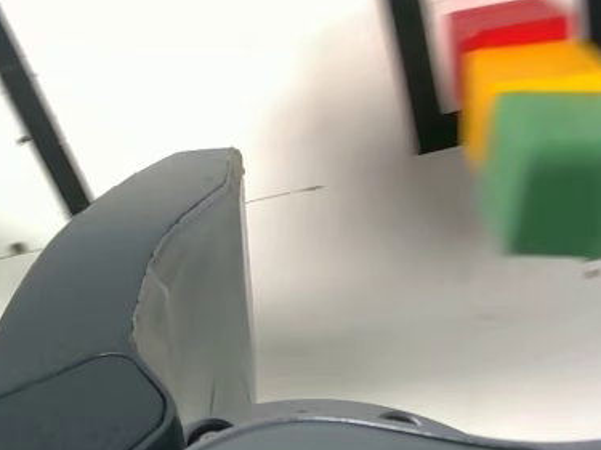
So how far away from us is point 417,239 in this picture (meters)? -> I'd say 0.340 meters.
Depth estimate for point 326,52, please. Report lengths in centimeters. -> 29.1 centimeters.
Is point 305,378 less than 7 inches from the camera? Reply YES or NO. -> NO
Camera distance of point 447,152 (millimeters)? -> Point 447,152 sits about 315 millimeters away.
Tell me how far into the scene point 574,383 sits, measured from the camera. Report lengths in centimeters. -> The depth is 38.8 centimeters.
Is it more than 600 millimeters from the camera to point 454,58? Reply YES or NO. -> NO
